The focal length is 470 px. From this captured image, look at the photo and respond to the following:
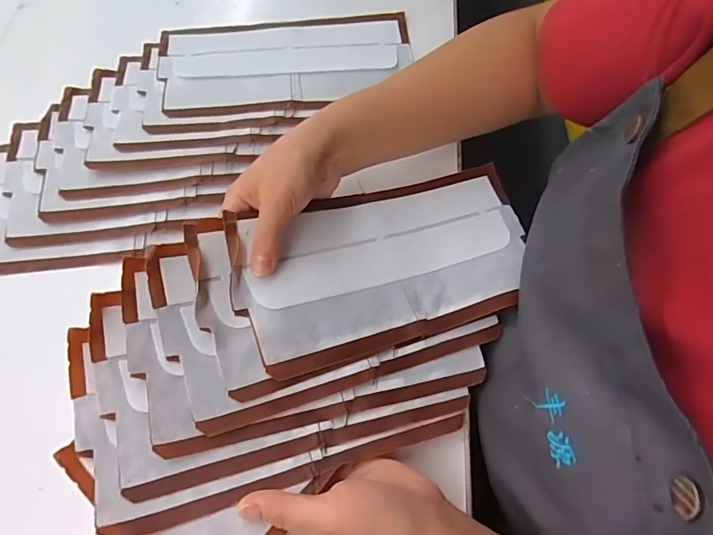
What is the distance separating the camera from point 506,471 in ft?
0.97

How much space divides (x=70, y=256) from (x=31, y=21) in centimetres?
29.6

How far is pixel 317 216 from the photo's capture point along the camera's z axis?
362 millimetres

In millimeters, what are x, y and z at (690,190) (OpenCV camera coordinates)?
(146, -33, 204)

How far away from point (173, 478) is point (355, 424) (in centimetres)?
11.2

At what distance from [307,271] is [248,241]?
0.153 ft

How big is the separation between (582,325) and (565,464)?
6.7cm

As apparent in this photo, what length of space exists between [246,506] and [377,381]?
114 mm

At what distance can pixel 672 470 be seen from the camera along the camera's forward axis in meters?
0.18

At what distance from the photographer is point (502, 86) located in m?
0.38

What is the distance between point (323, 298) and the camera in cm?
33.4

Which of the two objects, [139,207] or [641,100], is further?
[139,207]

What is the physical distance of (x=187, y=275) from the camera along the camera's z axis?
1.013ft

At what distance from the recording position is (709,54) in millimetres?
210

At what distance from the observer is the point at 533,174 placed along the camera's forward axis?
772 millimetres

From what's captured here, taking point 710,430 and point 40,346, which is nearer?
point 710,430

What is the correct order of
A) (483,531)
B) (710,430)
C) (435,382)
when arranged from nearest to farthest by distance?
1. (710,430)
2. (483,531)
3. (435,382)

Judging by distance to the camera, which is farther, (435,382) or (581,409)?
(435,382)

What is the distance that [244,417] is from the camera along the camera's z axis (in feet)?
0.95

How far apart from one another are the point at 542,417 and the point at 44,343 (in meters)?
0.35

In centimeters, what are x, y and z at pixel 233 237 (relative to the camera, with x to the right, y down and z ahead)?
(-8.6, -2.1, 32.7)

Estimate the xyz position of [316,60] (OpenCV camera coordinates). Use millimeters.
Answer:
(-40, -204, 462)

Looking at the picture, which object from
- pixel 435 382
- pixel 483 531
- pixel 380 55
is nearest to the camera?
pixel 483 531
